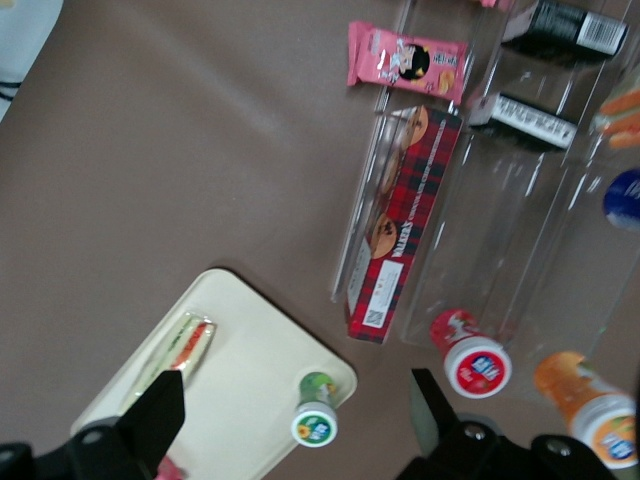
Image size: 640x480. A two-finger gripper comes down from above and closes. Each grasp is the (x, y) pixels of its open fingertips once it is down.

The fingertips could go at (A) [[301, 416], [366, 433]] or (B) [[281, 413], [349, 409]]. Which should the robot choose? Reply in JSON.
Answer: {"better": "B", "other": "finger_hits_object"}

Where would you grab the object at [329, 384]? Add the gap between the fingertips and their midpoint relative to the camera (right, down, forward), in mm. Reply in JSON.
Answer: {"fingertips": [[286, 409], [344, 414]], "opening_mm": 75, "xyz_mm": [-12, 221, 493]}

